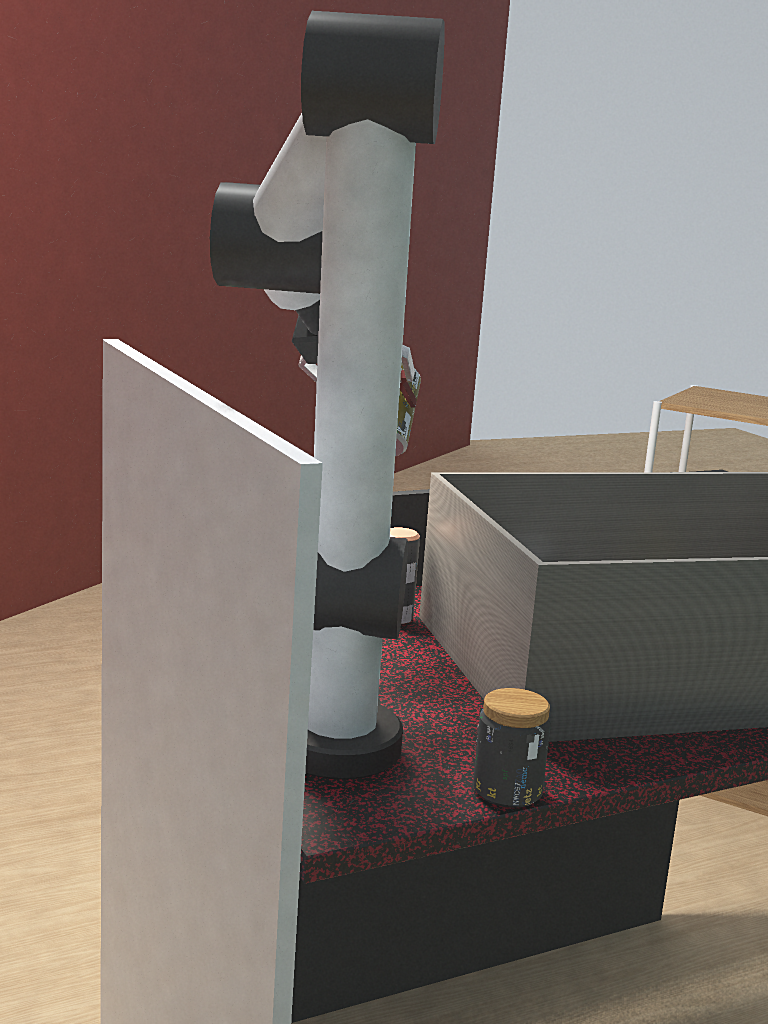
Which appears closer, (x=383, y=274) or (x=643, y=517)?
(x=383, y=274)

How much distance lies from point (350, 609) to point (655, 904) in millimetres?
1518

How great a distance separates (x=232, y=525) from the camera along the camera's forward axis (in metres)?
1.174

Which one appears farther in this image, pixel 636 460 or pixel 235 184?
pixel 636 460

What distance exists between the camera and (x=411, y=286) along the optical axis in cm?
566.9

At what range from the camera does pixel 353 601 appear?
1246 mm

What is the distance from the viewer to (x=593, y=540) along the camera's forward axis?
179.7 centimetres

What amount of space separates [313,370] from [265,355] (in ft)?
10.791

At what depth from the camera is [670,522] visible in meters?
1.824

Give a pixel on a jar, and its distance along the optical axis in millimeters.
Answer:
(512, 747), 1232 millimeters

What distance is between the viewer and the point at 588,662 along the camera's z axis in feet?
4.568

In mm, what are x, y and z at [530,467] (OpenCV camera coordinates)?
(756, -230, 6205)

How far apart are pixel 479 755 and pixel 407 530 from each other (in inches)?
20.44

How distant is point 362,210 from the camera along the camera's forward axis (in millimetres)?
1113

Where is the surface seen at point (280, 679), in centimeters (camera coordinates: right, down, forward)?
(-9.4, 15.1, 108.7)

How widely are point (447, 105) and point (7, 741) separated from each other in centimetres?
380.4

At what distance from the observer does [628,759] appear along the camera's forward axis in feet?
4.529
